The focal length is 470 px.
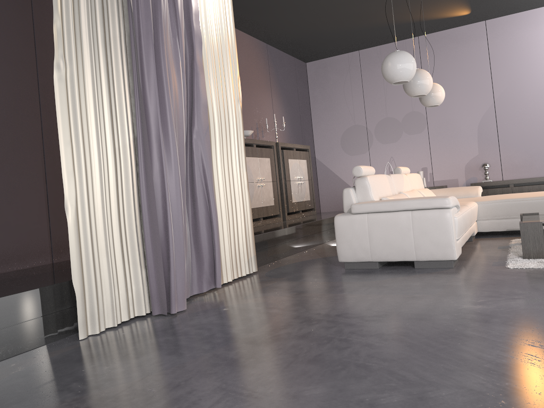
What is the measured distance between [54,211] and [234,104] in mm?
1695

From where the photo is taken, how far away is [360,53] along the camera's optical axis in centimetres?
809

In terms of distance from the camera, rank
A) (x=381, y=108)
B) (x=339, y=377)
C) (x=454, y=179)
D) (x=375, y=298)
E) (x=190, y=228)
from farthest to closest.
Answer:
(x=381, y=108)
(x=454, y=179)
(x=190, y=228)
(x=375, y=298)
(x=339, y=377)

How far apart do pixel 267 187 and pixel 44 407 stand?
4.45 metres

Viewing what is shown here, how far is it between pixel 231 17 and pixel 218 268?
7.33 feet

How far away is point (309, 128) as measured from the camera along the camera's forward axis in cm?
843

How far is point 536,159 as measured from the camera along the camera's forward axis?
6.88m

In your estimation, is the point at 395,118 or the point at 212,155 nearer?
the point at 212,155

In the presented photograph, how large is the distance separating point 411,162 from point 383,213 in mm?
4278

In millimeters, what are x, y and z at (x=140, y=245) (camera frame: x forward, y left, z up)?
(2920, 816, -403)

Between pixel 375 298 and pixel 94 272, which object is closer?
pixel 94 272

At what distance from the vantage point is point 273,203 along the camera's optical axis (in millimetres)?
6098

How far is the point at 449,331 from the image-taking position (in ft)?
6.76

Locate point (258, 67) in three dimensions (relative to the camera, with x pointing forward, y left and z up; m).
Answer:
(6.98, 0.19, 1.68)

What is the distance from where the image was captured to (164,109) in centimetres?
300

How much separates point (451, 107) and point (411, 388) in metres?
6.60

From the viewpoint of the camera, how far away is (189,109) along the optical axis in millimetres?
3406

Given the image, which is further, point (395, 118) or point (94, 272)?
point (395, 118)

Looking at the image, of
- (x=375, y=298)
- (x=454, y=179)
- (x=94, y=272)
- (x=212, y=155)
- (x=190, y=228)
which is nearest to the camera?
(x=94, y=272)

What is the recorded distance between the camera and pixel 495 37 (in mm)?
7108

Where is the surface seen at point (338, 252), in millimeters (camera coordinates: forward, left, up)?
(3889, -547, -589)

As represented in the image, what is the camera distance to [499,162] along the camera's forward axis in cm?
711

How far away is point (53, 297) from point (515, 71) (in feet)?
22.7
